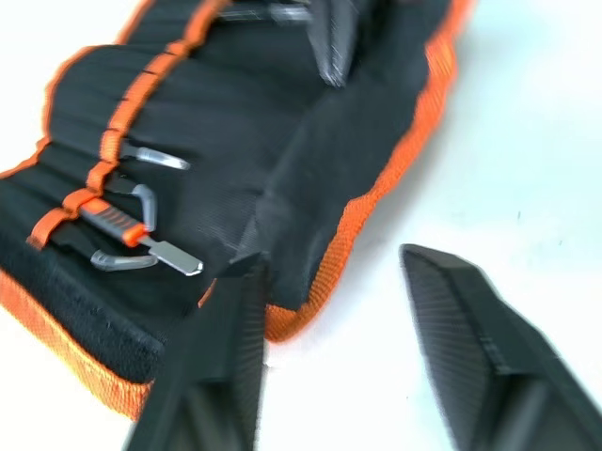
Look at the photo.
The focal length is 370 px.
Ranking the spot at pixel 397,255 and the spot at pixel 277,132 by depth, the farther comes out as the spot at pixel 277,132.
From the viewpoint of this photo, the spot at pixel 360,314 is 4 in away.
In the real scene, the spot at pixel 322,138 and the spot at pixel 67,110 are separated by 6 in, point to point.
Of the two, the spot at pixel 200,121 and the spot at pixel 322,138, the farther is the spot at pixel 200,121.
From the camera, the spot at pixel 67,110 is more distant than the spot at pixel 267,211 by 3 in.
